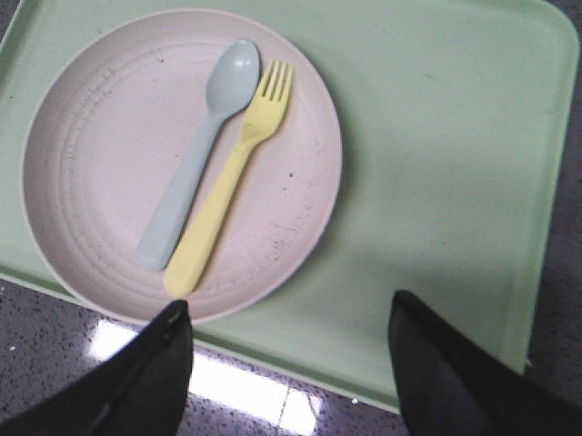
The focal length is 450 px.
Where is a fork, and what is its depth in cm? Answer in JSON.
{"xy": [264, 117], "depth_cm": 28.8}
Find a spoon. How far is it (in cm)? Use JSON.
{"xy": [231, 85], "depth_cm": 29.0}
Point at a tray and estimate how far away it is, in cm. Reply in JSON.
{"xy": [451, 90], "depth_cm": 28.8}
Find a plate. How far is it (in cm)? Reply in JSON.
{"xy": [118, 118], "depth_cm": 30.2}
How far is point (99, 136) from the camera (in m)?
0.30
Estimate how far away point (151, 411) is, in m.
0.08
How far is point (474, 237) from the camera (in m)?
0.27
